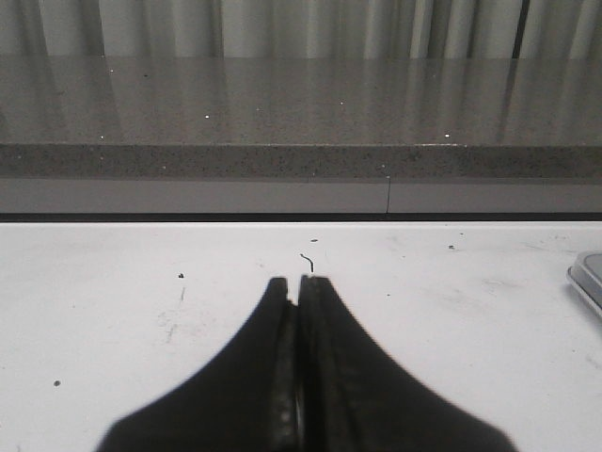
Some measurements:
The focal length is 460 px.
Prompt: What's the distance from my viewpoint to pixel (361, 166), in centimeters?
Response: 51.9

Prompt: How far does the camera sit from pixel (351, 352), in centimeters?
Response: 8.2

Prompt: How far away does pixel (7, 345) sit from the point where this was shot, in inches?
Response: 14.1

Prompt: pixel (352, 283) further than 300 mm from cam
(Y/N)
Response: Y

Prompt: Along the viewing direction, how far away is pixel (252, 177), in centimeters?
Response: 52.7

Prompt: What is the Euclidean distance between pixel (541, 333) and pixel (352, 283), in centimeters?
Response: 16.1

